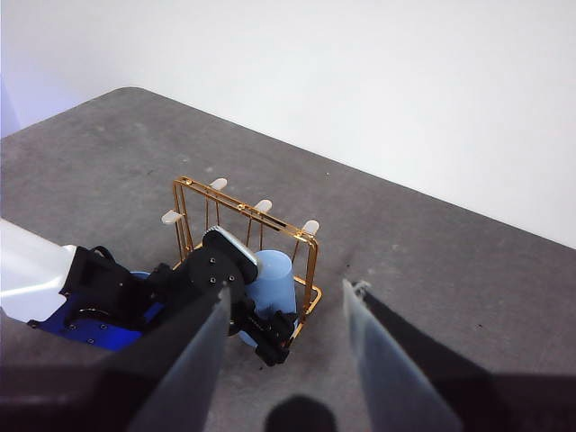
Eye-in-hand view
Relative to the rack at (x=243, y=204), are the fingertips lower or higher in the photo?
In the photo, the fingertips appear lower than the rack at (x=243, y=204).
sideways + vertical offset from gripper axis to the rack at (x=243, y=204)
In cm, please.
Move 6.5 cm to the left and 10.1 cm down.
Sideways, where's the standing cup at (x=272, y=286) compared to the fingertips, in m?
That's 0.027 m to the left.
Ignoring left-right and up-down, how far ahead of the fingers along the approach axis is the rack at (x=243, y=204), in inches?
14.9 in more.
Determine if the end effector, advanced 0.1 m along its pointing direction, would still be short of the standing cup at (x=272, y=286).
Yep
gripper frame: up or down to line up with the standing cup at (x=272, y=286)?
Go down.
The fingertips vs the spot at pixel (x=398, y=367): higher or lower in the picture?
In the picture, the fingertips appear higher than the spot at pixel (x=398, y=367).
